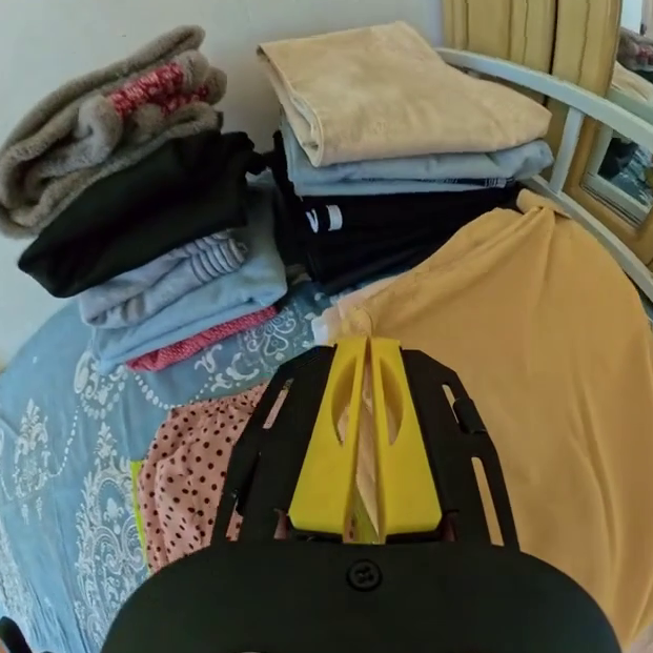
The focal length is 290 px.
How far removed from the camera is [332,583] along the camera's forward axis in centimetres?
4.1

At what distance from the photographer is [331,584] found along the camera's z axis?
0.132 feet

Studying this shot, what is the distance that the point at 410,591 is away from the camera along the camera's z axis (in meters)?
0.037

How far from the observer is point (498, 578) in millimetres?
36

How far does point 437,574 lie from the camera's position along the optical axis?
1.54 inches
